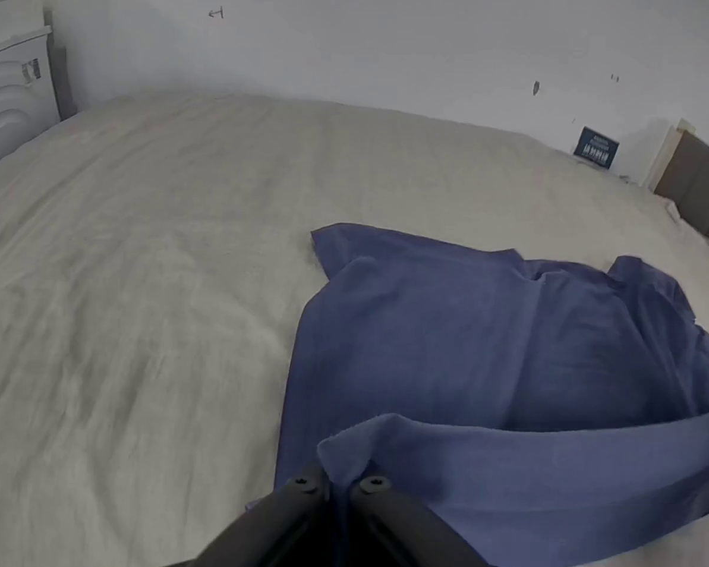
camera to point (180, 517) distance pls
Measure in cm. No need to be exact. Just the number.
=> 16
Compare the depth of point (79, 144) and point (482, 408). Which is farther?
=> point (79, 144)
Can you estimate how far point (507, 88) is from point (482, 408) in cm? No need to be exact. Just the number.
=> 100
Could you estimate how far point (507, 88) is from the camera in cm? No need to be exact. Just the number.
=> 86
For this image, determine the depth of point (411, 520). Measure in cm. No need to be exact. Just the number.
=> 7
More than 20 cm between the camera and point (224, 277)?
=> Yep.
